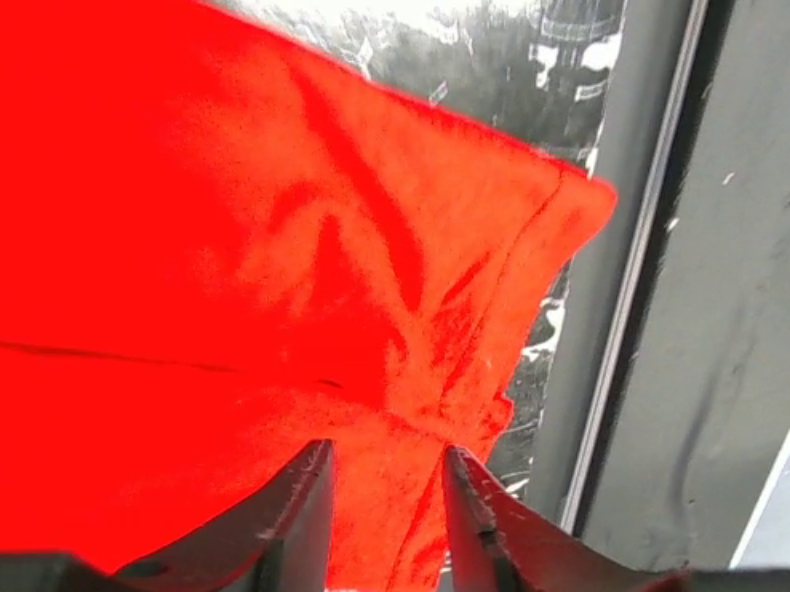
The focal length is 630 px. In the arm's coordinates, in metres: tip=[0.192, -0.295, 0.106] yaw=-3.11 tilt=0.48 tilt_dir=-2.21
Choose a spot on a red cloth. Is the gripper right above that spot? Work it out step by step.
Red cloth: pixel (187, 253)
Where the gripper would land: (316, 320)
Gap right in the picture ≈ -0.040 m
Gap up in the picture ≈ 0.027 m
Picture right, in the arm's axes = (cos(yaw), sin(yaw)) = (cos(-3.11), sin(-3.11)) = (-1.000, -0.032)
Picture up, in the arm's axes = (-sin(yaw), cos(yaw)) = (0.032, -1.000)
Move = gap right × picture right + gap up × picture up = -0.040 × (-1.000, -0.032) + 0.027 × (0.032, -1.000) = (0.041, -0.026) m
Goal = tip + move = (0.192, -0.295) + (0.041, -0.026) = (0.233, -0.321) m
Length of the move = √(0.041² + (-0.026)²) = 0.049 m
Lined up (within 0.02 m)? 0.049 ≥ 0.02, so no
